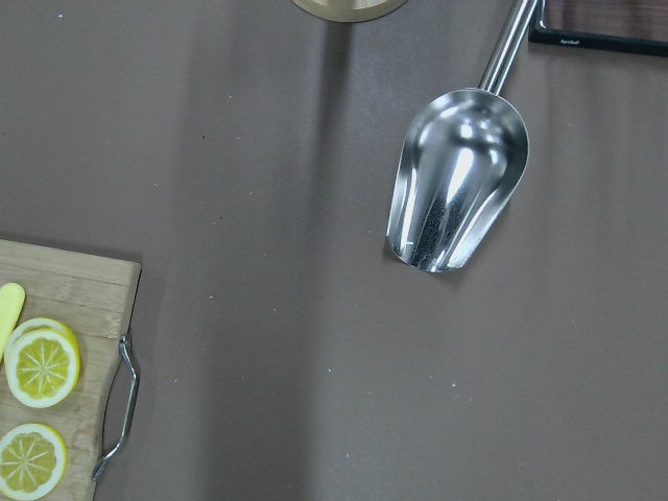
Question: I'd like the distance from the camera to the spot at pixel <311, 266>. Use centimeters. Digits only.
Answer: 41.5

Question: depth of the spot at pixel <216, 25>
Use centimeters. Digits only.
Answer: 44.7

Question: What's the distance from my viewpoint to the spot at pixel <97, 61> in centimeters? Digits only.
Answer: 44.5

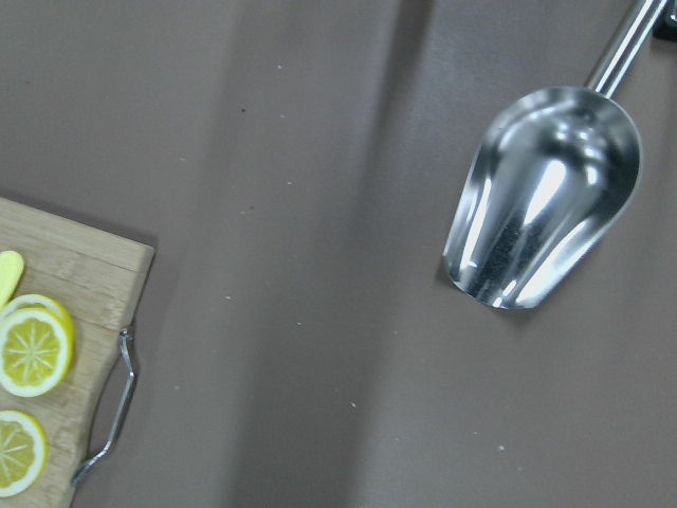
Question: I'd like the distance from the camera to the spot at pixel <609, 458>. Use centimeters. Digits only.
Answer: 32.4

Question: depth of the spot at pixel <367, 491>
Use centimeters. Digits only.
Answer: 33.7

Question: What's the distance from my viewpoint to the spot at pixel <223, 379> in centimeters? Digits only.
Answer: 35.6

